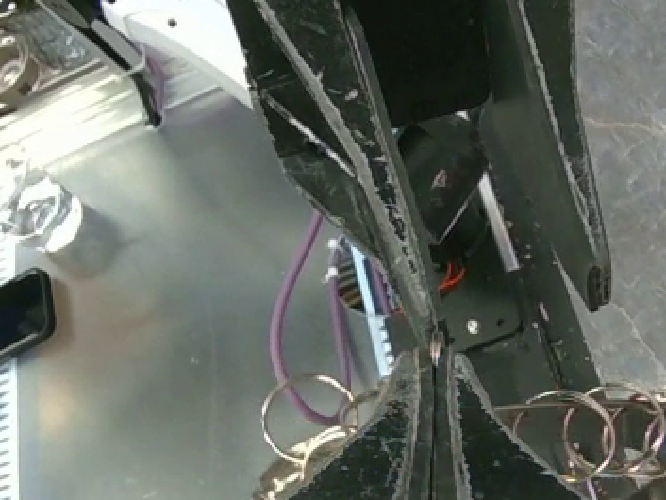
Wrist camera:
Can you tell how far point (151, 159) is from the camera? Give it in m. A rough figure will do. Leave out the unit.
0.83

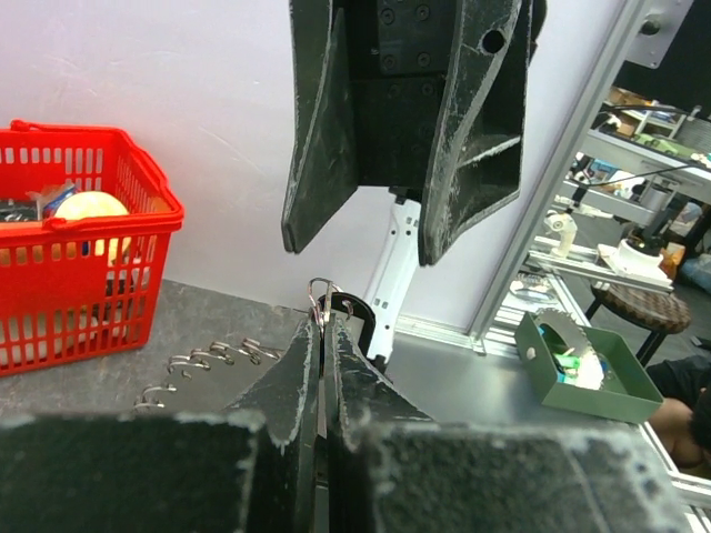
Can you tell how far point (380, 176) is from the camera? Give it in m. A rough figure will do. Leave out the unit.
0.23

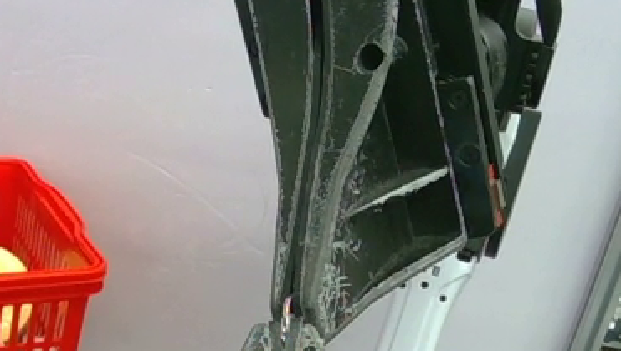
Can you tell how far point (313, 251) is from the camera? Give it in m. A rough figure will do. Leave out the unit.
0.18

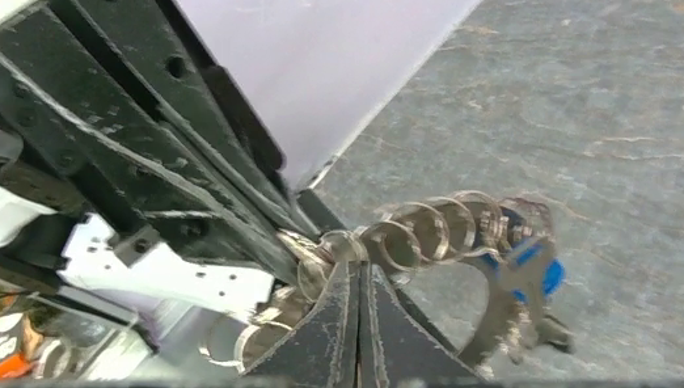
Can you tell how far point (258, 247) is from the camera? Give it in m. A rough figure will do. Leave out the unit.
0.17

